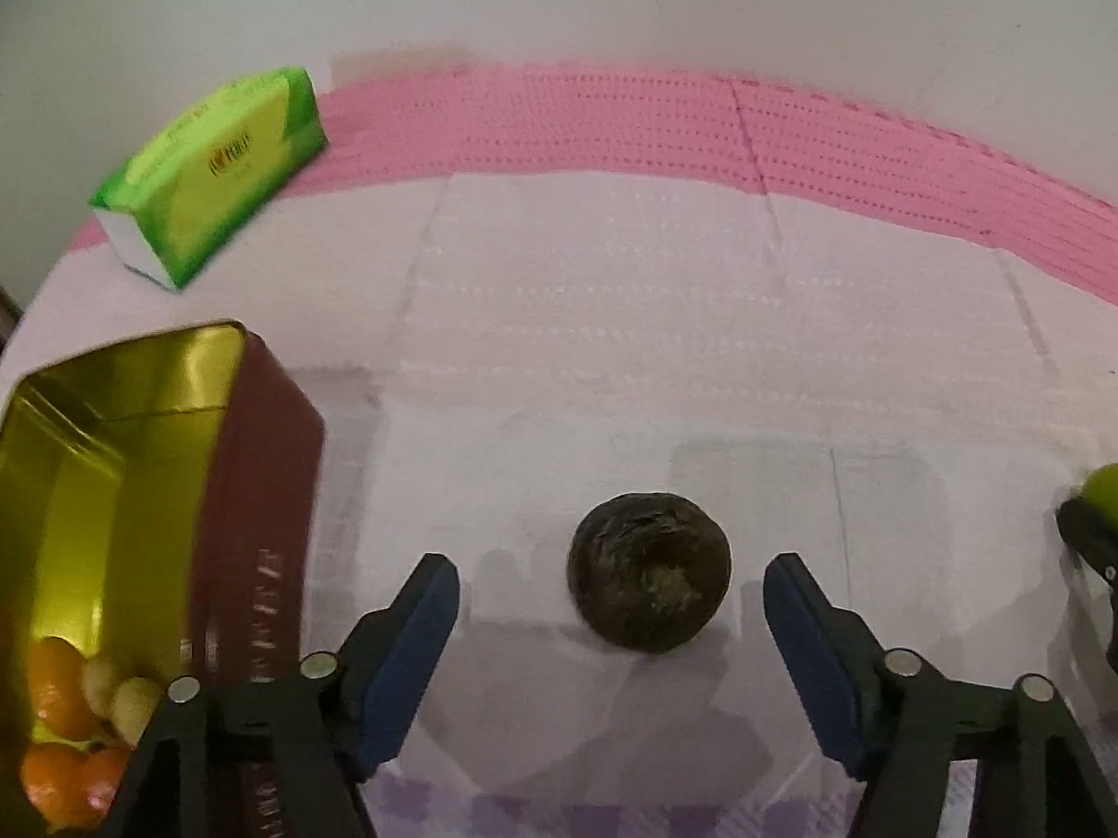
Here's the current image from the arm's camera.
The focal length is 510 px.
shallower of the green tissue box at (x=214, y=173) and the dark wrinkled fruit at (x=649, y=570) ... the dark wrinkled fruit
the dark wrinkled fruit at (x=649, y=570) width ... 39 millimetres
